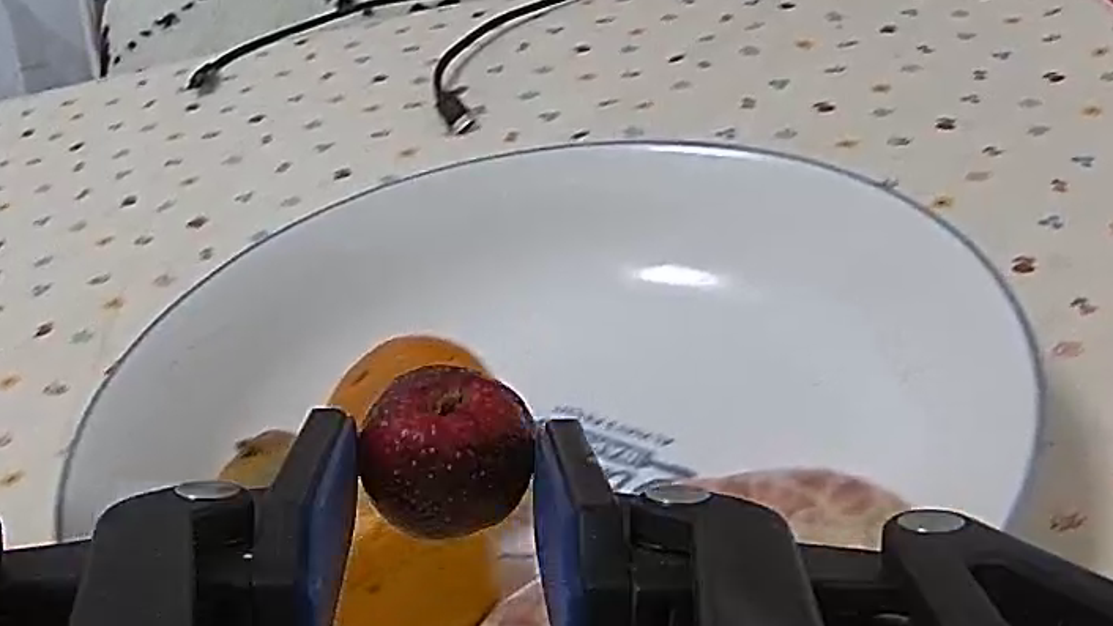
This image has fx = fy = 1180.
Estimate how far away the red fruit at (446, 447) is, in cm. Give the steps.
True size ≈ 2.1 cm
Edge pixels: (446, 365), (446, 538)
Size in the image = 538 - 365 = 173 px
Depth = focal length × true size / size in the image = 1180 × 2.1 / 173 = 14.3 cm
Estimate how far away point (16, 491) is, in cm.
30.4
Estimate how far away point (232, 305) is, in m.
0.30
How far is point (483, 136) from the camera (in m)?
0.45
